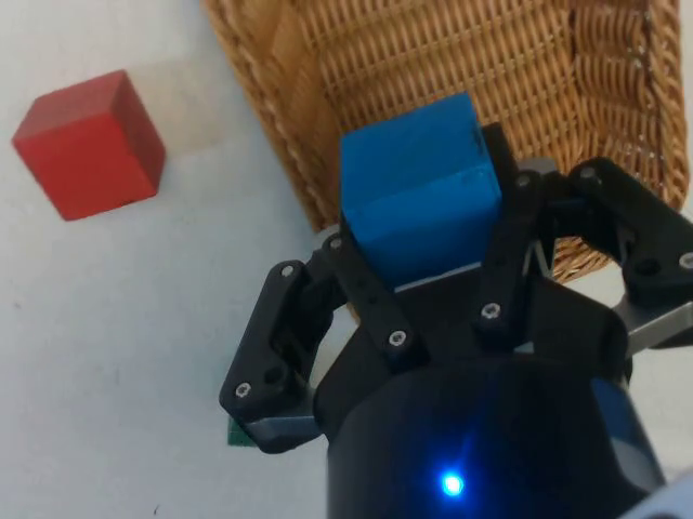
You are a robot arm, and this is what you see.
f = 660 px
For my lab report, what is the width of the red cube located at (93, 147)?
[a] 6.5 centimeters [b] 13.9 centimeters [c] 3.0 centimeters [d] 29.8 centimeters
a
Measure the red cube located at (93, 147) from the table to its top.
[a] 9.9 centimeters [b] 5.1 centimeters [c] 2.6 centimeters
b
